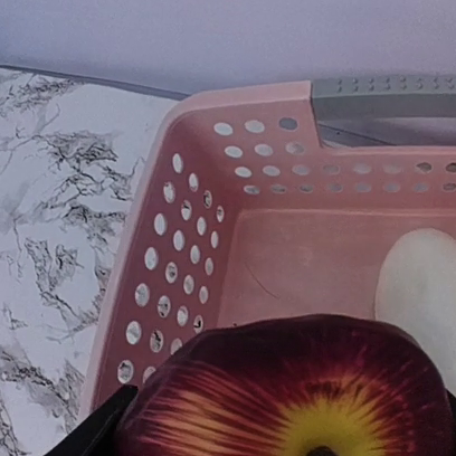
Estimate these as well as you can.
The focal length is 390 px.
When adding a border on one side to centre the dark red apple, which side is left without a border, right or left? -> left
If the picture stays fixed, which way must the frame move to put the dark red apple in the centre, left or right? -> right
